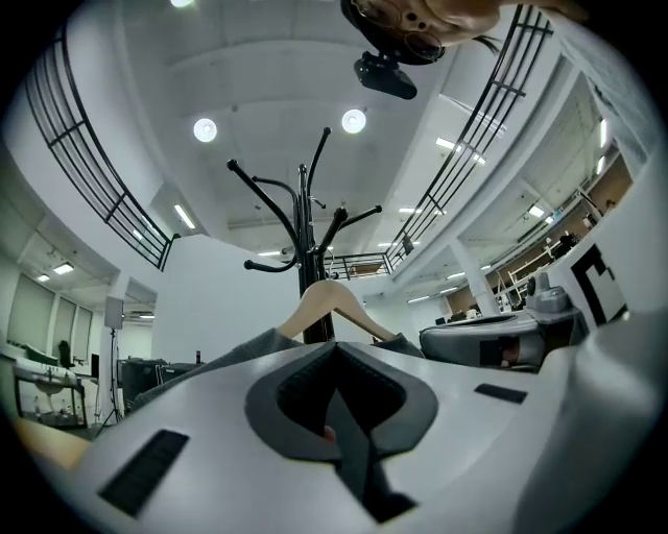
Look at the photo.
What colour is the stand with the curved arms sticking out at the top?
Black
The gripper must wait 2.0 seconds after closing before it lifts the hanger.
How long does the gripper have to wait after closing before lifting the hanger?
It has to wait 2.0 seconds.
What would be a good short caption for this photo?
Hanger and coat rack in a bright, high-ceilinged room
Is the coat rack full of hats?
No, there are no hats hanging on the coat rack.
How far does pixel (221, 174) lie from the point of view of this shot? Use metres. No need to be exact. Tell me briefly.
3.5m or so.
